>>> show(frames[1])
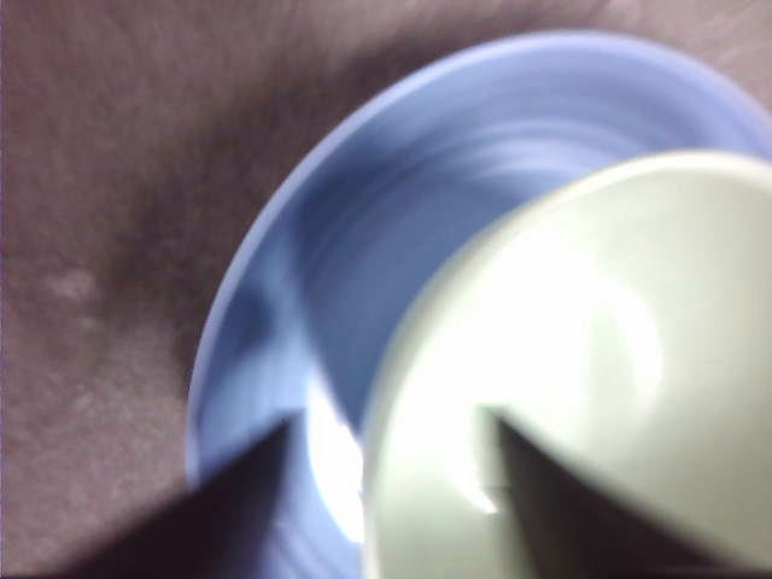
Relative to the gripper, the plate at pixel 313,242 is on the left.
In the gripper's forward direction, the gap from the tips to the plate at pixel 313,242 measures 0.029 metres.
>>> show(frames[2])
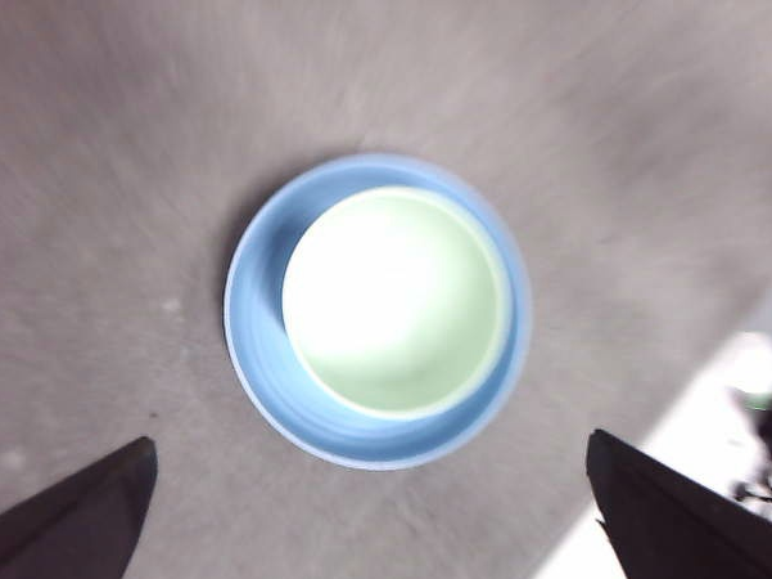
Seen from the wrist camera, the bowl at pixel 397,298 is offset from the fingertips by 0.015 metres to the right.
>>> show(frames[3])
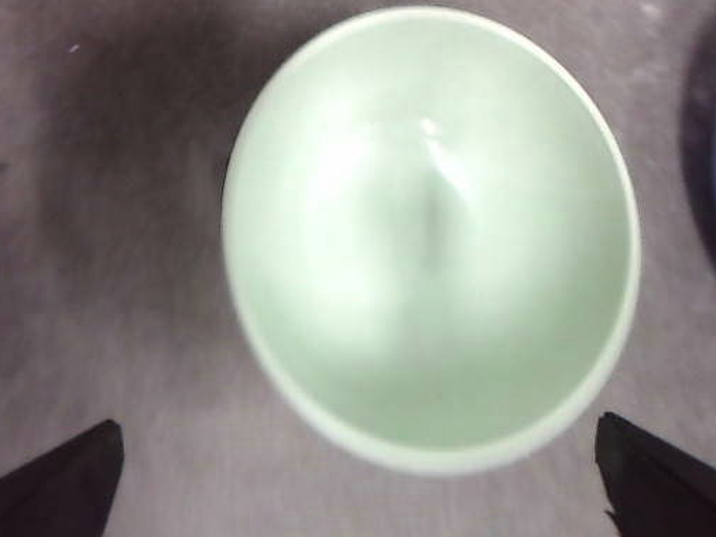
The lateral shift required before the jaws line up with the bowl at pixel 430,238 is 0.026 metres to the right.
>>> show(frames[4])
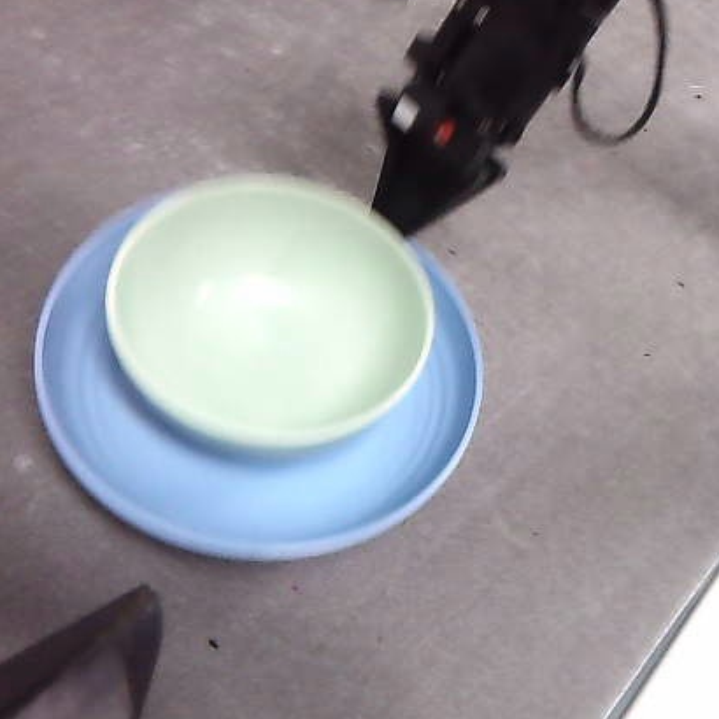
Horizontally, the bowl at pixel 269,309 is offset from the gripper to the left.
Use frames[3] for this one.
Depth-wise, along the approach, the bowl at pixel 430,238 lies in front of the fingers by 0.136 metres.
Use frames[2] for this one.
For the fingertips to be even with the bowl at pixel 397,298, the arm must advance 0.272 metres.
